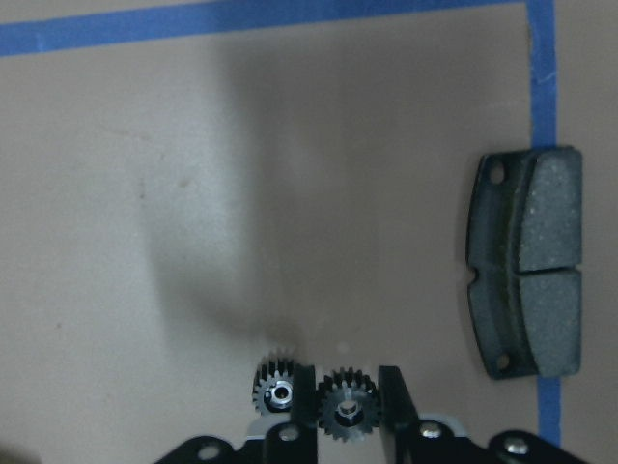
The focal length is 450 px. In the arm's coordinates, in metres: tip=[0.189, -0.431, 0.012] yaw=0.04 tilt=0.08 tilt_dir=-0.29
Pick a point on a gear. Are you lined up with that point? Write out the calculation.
Gear: pixel (349, 408)
Spot straight below the gripper: (339, 371)
Gap right in the image ≈ -0.002 m
Gap up in the image ≈ 0.006 m (measured in the arm's xy plane; from this camera angle, the point appears below the landing spot)
Image right, in the arm's axes = (cos(yaw), sin(yaw)) = (cos(0.04), sin(0.04)) = (0.999, 0.040)
Image up, in the arm's axes = (-sin(yaw), cos(yaw)) = (-0.040, 0.999)
Move = gap right × image right + gap up × image up = -0.002 × (0.999, 0.040) + 0.006 × (-0.040, 0.999) = (-0.002, 0.006) m
Goal = tip + move = (0.189, -0.431) + (-0.002, 0.006) = (0.187, -0.425) m
Length of the move = √((-0.002)² + 0.006²) = 0.006 m
Lined up (within 0.02 m)? 0.006 < 0.02, so yes
